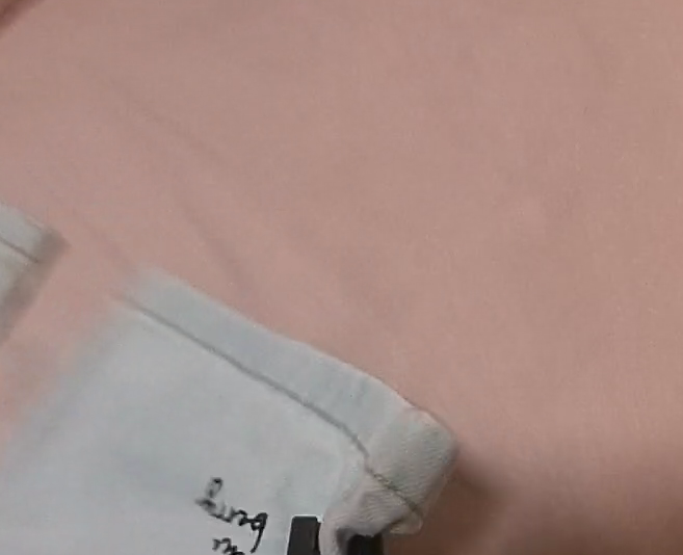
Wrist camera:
true distance the surface at x=313, y=158 to the surface at x=129, y=301: 8.4 cm
depth margin the surface at x=22, y=274 over the surface at x=457, y=242: 7.0 cm
depth reading for the surface at x=313, y=158: 23.6 cm
the surface at x=508, y=505 depth from viewpoint: 14.1 cm
est. distance the surface at x=22, y=274 to the surface at x=244, y=441: 15.8 cm
farther from camera (the surface at x=244, y=441 vs the surface at x=129, y=301): The surface at x=129, y=301
